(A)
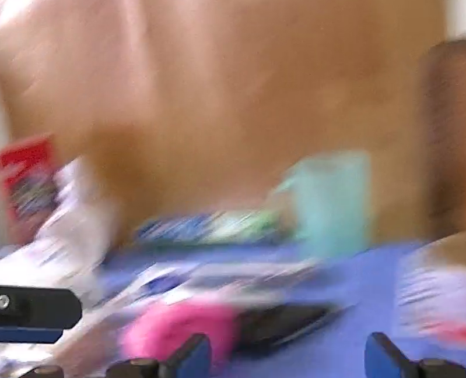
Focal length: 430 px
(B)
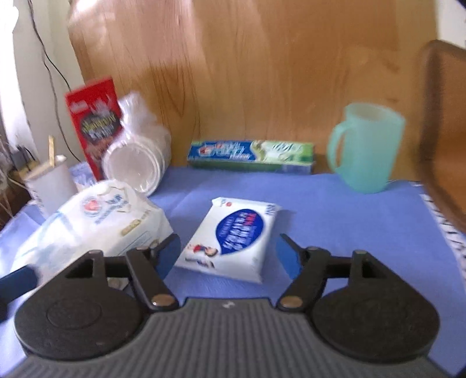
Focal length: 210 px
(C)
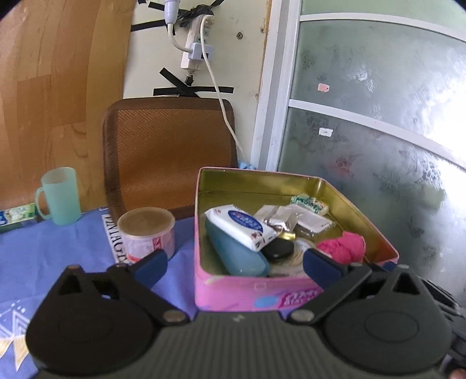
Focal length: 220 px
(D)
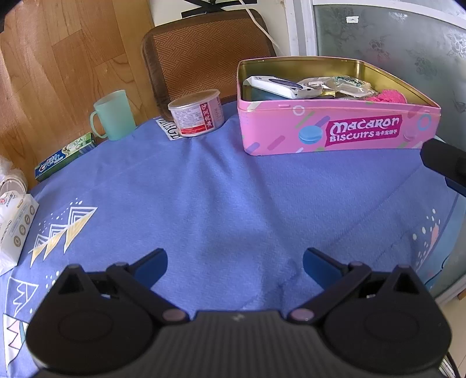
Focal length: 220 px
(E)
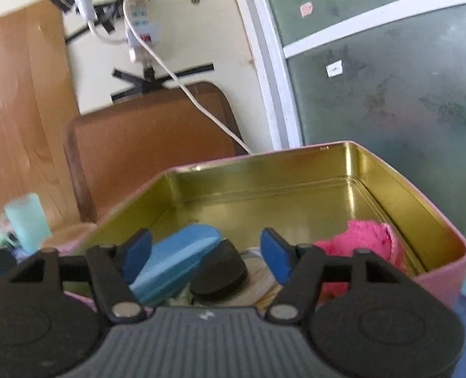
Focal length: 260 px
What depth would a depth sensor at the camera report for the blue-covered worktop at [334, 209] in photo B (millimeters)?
208 mm

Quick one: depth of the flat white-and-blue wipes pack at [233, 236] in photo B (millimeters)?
182 mm

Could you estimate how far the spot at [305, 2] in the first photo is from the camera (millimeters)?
493 mm

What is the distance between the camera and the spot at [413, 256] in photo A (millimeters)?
396 mm

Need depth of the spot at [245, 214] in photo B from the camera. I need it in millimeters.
206 mm

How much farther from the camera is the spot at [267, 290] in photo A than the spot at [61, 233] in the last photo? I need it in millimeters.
76 mm

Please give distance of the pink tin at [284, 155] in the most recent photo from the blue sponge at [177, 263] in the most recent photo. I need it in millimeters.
246 mm

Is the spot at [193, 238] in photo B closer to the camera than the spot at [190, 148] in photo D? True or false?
True

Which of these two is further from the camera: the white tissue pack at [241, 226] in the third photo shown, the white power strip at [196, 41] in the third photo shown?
The white power strip

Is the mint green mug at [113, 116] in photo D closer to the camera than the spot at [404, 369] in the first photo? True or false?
False

